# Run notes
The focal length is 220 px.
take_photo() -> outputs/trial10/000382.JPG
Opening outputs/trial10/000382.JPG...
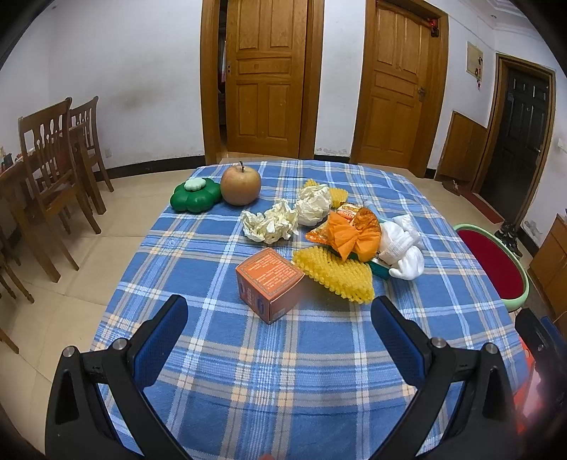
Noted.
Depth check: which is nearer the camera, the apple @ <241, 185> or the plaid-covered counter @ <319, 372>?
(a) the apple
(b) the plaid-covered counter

(b)

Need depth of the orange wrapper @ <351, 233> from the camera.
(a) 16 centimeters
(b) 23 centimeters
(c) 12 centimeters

(b)

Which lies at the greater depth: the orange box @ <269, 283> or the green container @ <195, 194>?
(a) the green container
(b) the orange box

(a)

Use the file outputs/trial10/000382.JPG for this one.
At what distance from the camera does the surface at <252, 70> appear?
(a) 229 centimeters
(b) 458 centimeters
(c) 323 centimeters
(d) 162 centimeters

(d)

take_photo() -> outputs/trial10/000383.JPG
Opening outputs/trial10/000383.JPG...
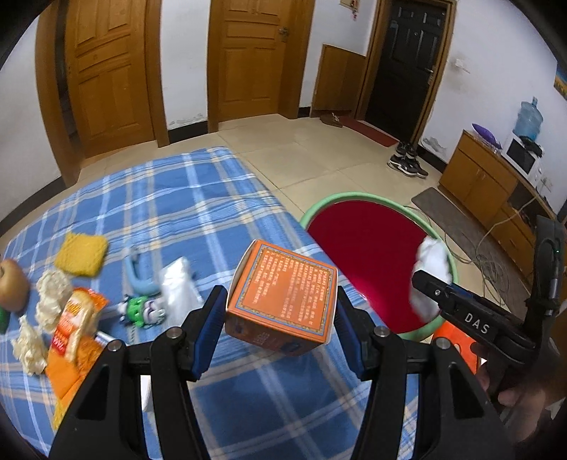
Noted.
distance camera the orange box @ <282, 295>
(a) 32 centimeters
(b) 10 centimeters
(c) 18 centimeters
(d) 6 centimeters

(b)

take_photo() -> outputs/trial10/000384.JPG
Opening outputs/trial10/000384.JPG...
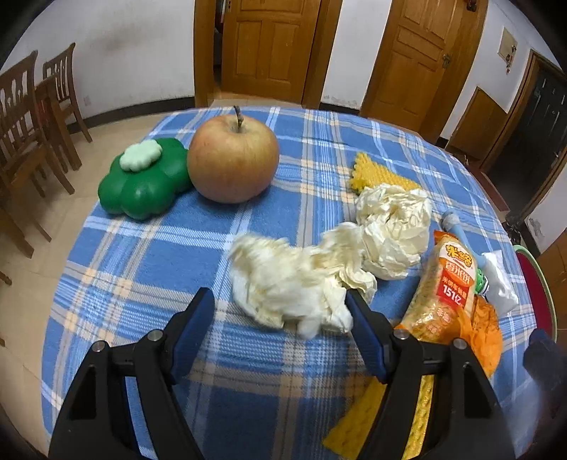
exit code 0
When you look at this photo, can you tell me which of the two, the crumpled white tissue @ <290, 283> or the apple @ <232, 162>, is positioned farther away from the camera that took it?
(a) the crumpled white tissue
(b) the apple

(b)

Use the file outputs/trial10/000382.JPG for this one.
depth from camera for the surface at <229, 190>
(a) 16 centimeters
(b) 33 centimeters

(b)

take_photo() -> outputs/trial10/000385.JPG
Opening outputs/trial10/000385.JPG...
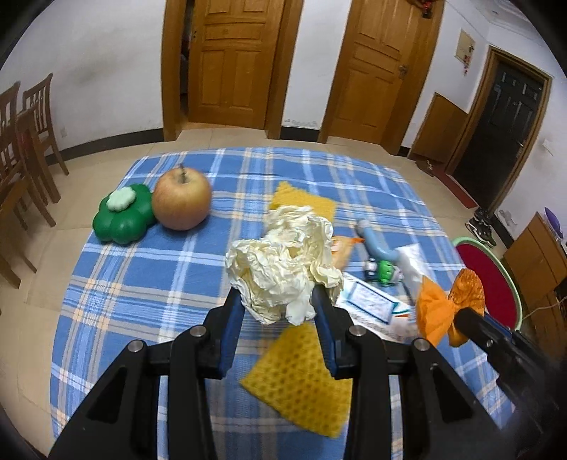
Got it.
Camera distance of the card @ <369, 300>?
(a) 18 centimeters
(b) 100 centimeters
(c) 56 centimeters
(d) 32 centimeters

(a)

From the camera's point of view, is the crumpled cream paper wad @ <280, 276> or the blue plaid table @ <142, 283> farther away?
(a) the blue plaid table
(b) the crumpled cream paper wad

(a)

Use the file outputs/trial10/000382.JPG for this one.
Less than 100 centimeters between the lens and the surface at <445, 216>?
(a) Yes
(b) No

(b)

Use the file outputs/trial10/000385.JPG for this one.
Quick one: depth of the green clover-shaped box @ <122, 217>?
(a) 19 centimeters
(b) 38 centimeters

(a)

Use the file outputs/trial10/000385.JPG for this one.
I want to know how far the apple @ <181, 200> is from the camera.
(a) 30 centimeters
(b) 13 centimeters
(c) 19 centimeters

(c)

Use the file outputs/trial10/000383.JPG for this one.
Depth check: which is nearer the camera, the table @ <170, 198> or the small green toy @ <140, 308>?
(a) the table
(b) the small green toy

(b)

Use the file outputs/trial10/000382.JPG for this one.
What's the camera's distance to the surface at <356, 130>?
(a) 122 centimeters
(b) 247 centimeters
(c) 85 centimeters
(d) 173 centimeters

(d)

